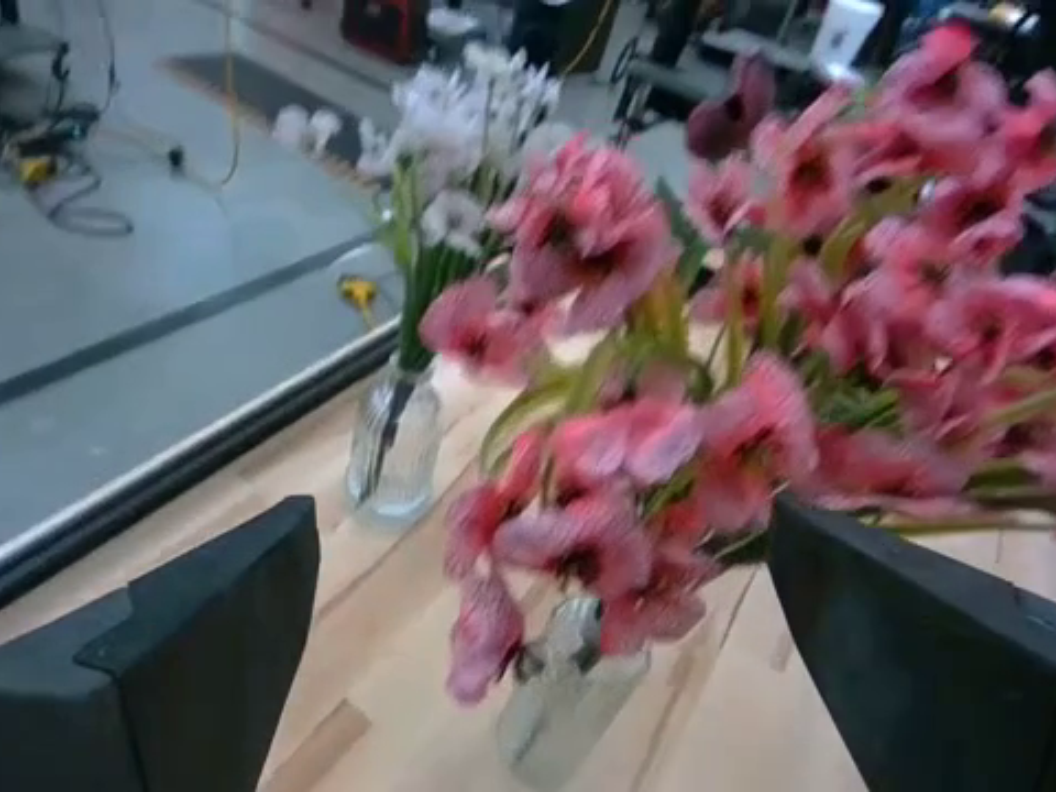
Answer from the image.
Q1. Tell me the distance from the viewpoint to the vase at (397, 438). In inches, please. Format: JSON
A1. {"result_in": 19.0}

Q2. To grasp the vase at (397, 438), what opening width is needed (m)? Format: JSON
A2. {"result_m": 0.059}

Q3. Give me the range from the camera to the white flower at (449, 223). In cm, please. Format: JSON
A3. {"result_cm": 35.1}

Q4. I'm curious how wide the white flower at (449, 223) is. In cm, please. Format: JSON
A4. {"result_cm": 2.9}

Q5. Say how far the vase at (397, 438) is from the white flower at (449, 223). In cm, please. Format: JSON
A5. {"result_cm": 17.8}

